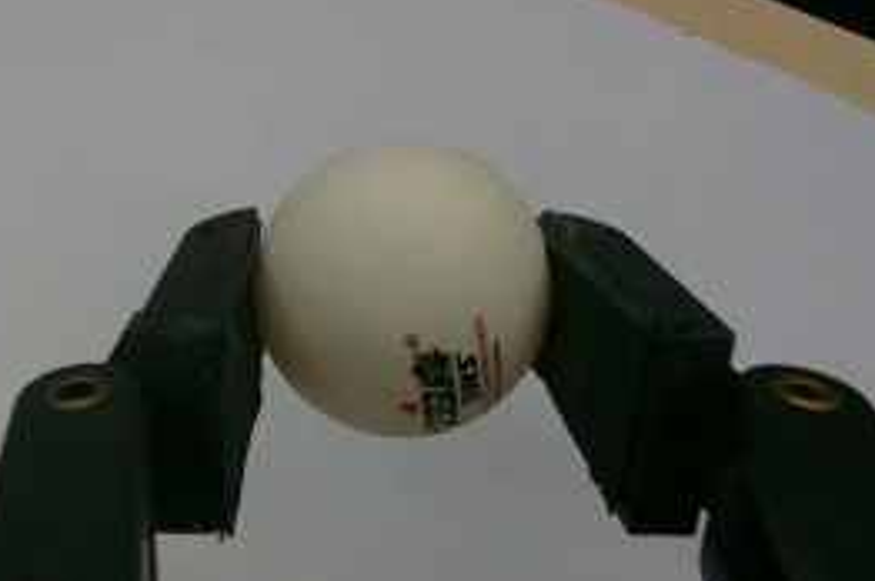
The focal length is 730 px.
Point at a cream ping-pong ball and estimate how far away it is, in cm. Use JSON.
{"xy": [402, 292], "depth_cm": 7.6}
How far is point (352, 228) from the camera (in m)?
0.079
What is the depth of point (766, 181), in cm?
27.9
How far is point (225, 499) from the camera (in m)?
0.073
